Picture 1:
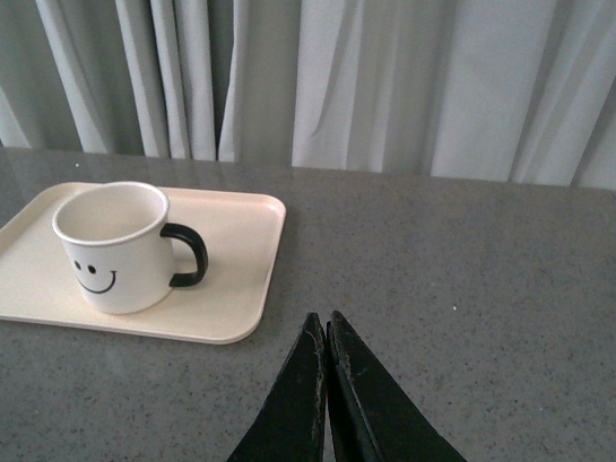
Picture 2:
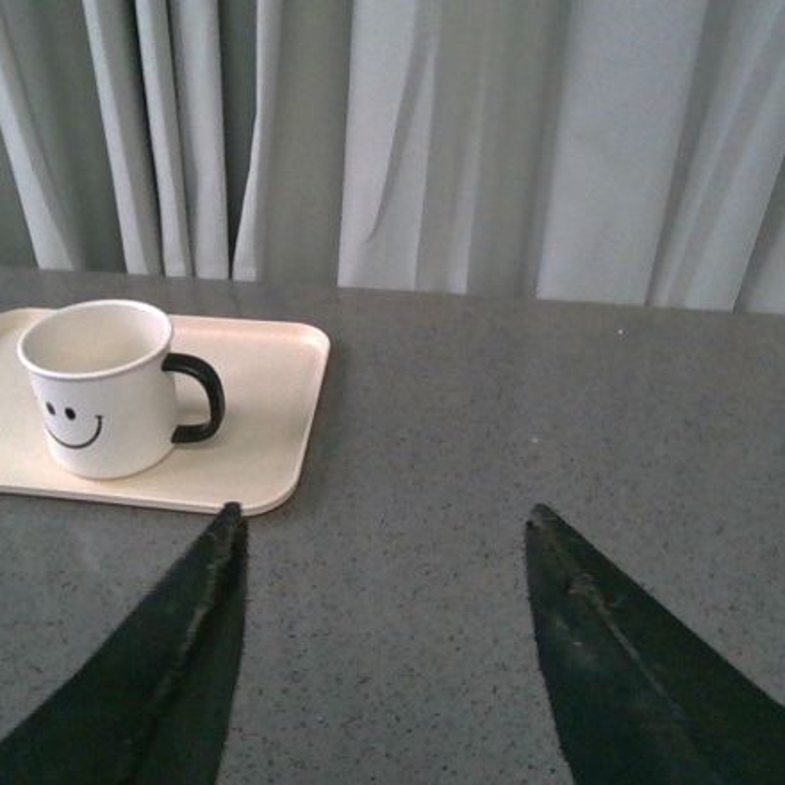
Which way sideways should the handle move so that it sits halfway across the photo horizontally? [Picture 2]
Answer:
right
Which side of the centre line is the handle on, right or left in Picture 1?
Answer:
left
